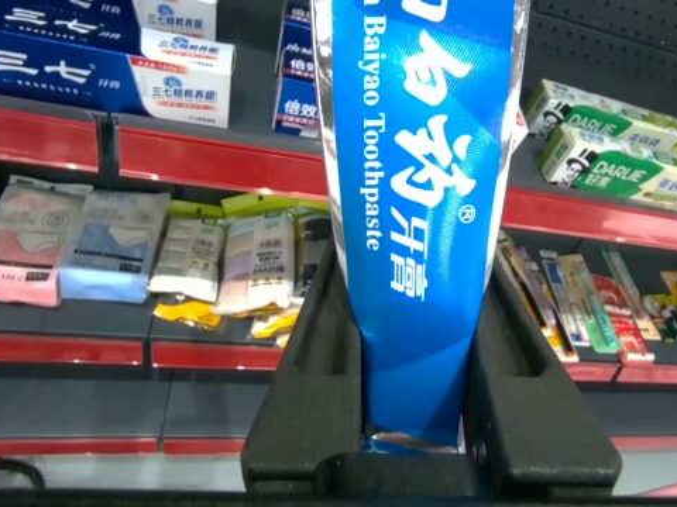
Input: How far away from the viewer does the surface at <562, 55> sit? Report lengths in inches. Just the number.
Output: 25.7
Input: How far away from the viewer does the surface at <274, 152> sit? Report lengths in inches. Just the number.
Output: 15.1
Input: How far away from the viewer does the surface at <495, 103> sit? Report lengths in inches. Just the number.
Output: 2.7
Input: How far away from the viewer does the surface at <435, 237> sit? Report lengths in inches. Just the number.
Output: 3.0
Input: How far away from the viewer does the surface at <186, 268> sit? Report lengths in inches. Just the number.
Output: 28.3
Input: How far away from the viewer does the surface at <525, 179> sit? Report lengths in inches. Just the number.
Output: 17.5
